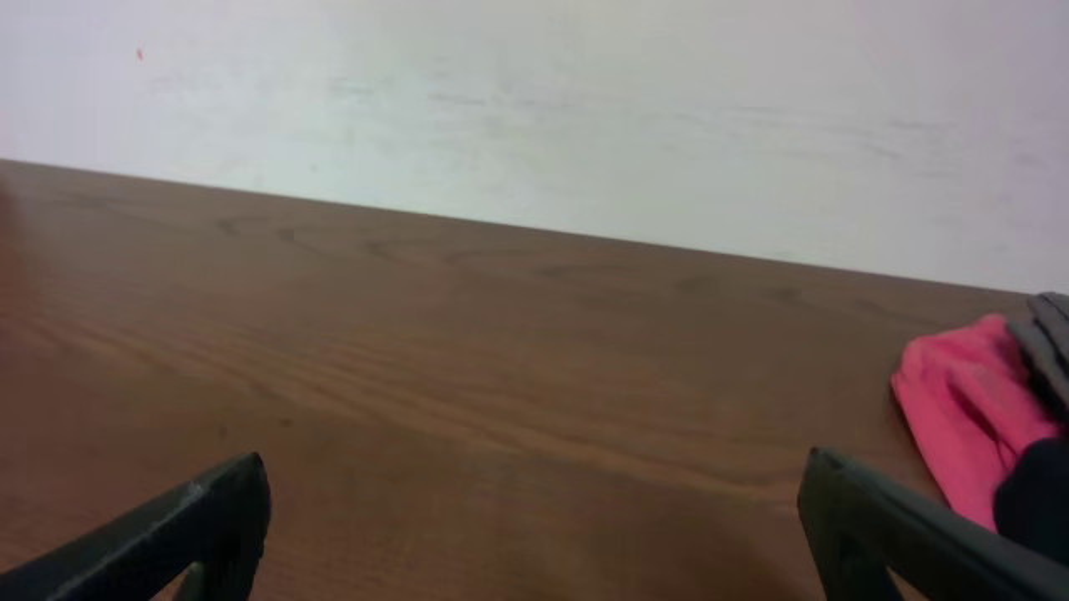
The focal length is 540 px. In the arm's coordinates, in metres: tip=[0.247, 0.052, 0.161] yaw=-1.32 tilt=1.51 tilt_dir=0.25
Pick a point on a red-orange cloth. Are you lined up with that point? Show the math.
Red-orange cloth: at (969, 409)
Going straight down, the gripper lands: below the image
Error right in the image ≈ 0.295 m
Error up in the image ≈ 0.219 m
Image right, in the arm's axes = (cos(yaw), sin(yaw)) = (cos(-1.32), sin(-1.32)) = (0.248, -0.969)
Image up, in the arm's axes = (-sin(yaw), cos(yaw)) = (0.969, 0.248)
Move = error right × image right + error up × image up = 0.295 × (0.248, -0.969) + 0.219 × (0.969, 0.248) = (0.285, -0.232) m
New position = tip + move = (0.247, 0.052) + (0.285, -0.232) = (0.532, -0.180) m
Length of the move = √(0.285² + (-0.232)²) = 0.367 m
Lined up (within 0.02 m)? 0.367 ≥ 0.02, so no
